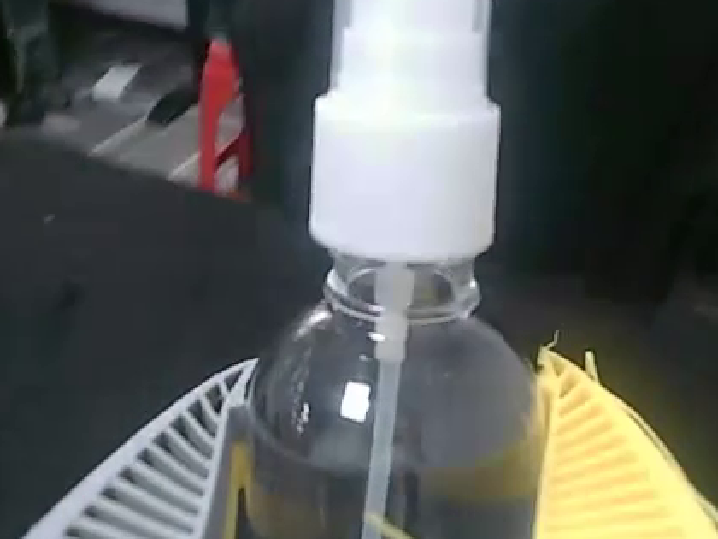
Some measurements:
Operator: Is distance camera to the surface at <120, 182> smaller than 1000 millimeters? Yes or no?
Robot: yes
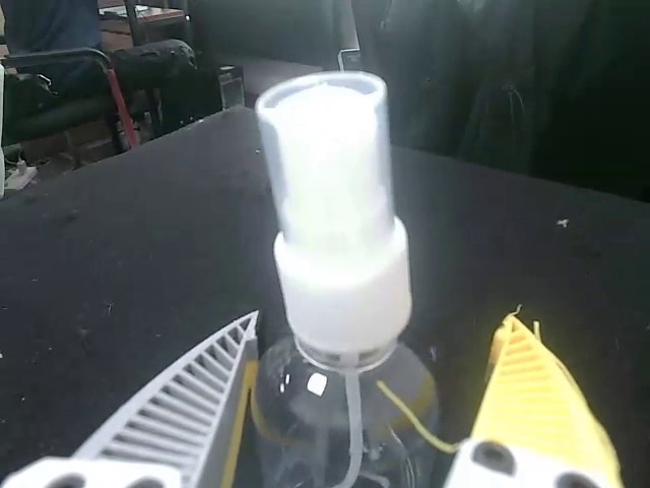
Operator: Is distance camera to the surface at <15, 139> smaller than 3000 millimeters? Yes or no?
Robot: yes
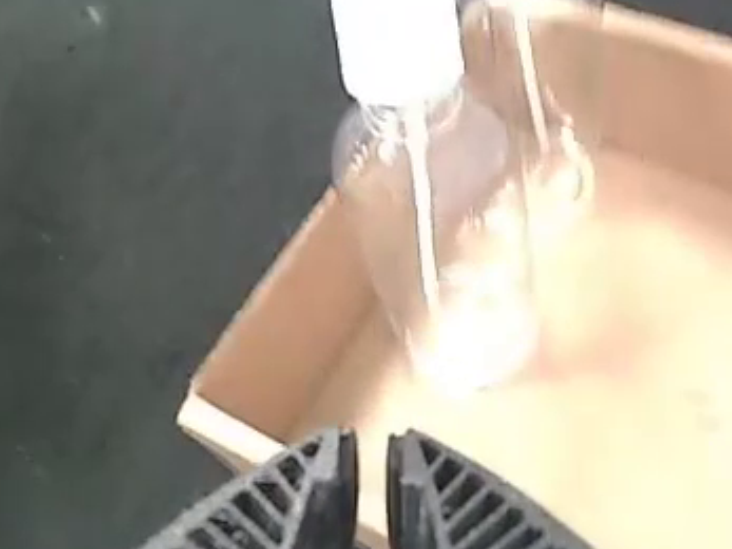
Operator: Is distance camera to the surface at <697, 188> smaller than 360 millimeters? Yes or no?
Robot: yes
